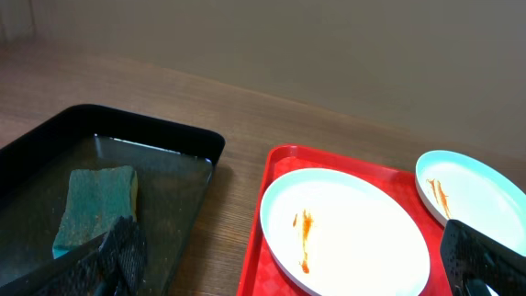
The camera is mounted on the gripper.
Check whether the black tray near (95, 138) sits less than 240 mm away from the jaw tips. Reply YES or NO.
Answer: NO
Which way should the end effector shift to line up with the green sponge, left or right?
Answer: left
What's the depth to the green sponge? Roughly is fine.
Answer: approximately 266 mm
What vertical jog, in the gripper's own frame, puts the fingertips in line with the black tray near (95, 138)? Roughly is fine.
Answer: 97 mm down
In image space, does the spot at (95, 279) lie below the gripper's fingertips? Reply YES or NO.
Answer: YES
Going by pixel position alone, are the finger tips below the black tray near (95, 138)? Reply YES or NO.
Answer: YES
